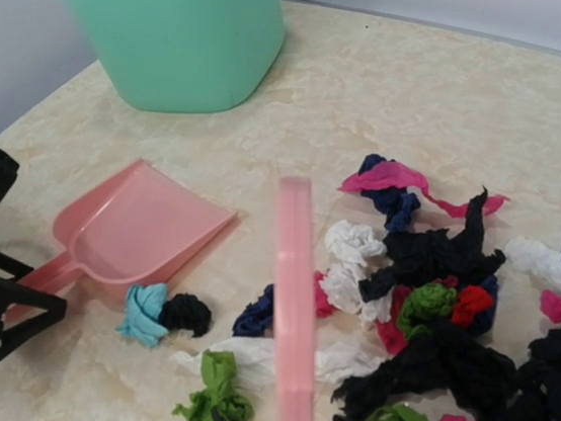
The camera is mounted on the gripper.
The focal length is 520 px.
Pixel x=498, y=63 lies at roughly 51.5 centimetres from the camera.
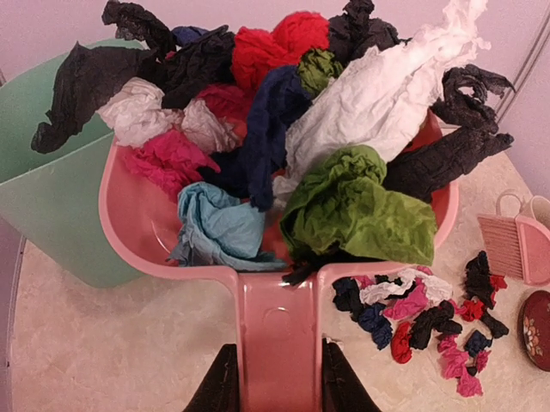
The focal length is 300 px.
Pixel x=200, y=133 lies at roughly 10.8 centimetres from the camera.
